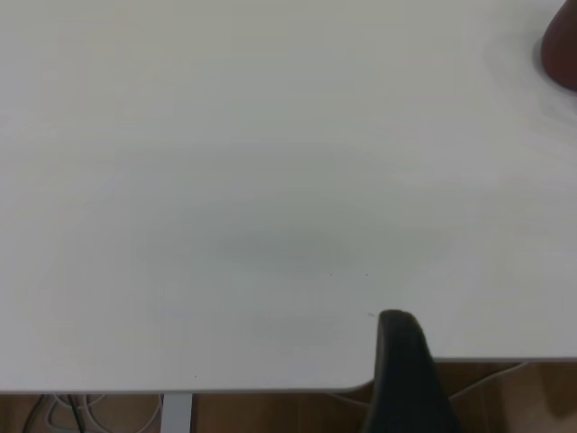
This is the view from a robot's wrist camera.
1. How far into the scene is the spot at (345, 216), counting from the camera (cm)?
roughly 52.3 cm
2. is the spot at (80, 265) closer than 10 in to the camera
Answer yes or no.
no
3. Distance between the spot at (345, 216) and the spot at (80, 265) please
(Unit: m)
roughly 0.245 m
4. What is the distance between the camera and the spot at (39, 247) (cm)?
roughly 50.3 cm
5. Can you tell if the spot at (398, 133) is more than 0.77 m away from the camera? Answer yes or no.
no
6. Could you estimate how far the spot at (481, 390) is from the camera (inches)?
roughly 52.2 in
